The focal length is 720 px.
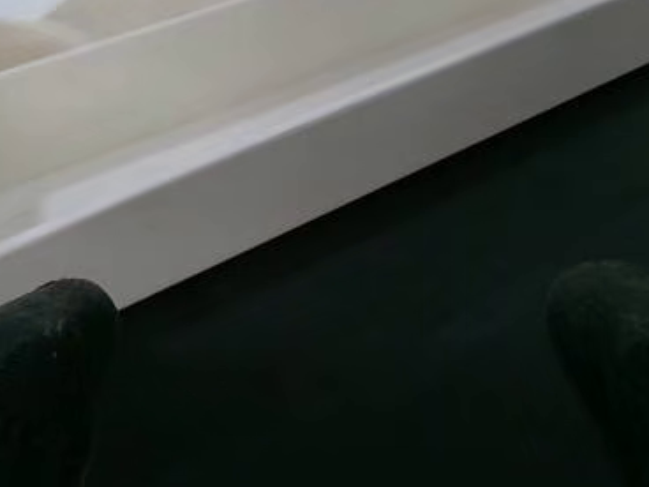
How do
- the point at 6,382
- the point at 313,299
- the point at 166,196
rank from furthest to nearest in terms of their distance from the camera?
1. the point at 313,299
2. the point at 166,196
3. the point at 6,382

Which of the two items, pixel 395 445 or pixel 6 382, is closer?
pixel 6 382

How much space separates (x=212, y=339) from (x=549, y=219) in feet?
0.328

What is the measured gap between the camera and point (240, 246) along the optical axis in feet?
0.566

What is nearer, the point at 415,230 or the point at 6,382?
the point at 6,382

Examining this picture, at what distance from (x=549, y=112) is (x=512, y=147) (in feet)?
0.073

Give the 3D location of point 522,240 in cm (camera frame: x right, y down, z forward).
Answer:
(5.4, -0.1, 19.8)

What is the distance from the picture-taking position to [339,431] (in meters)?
0.159

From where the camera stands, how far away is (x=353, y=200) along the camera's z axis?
0.187 meters

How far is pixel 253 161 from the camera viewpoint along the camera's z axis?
0.510 feet

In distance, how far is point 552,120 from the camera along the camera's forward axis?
9.01 inches

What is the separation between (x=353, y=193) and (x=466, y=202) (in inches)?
1.49

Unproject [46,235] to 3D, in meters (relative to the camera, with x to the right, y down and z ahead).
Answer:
(-0.049, -0.001, 0.123)

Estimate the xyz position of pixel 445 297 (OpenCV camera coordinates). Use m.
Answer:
(0.030, 0.014, 0.185)

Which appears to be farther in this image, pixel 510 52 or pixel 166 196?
pixel 510 52

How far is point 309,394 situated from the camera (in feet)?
0.539

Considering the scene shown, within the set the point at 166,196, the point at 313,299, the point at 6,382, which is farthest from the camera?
the point at 313,299

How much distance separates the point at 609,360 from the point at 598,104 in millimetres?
169

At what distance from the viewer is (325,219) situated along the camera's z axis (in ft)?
0.638

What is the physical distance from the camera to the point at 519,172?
21.4cm

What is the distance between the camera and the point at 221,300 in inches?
6.90

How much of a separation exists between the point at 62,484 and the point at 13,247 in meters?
0.054

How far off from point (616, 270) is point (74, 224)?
9.0 centimetres
